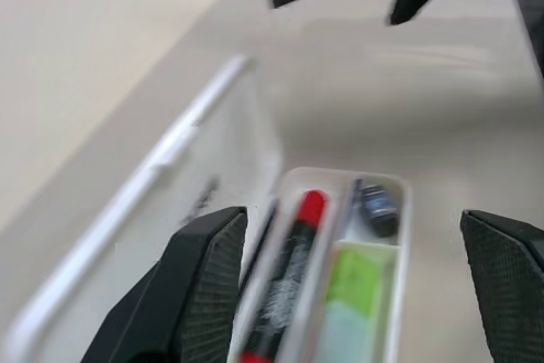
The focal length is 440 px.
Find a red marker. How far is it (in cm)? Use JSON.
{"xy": [274, 317], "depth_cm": 22.5}
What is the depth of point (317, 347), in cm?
21.7
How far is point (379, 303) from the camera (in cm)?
24.0
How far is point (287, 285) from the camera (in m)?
0.242
